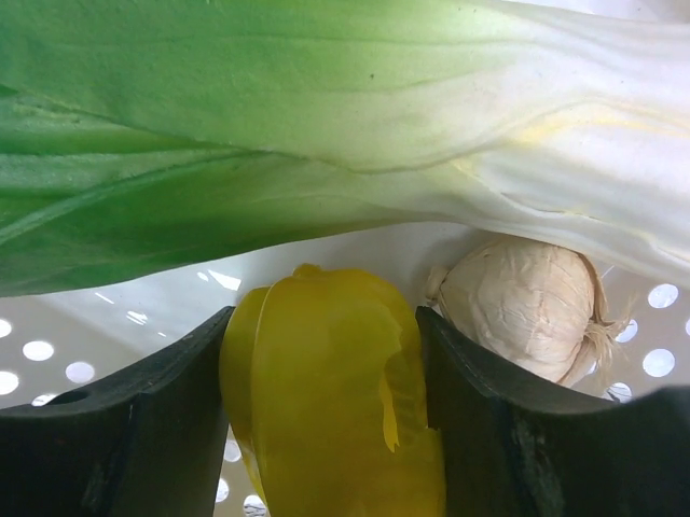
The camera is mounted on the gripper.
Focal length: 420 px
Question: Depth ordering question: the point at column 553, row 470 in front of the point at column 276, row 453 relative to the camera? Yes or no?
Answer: yes

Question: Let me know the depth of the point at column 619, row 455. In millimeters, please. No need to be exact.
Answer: Maybe 45 mm.

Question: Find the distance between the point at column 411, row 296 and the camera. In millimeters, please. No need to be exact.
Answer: Looks like 153 mm.

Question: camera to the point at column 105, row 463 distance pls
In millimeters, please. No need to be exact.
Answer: I'd say 63 mm.

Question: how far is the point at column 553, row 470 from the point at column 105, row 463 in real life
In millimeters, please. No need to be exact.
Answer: Close to 65 mm.

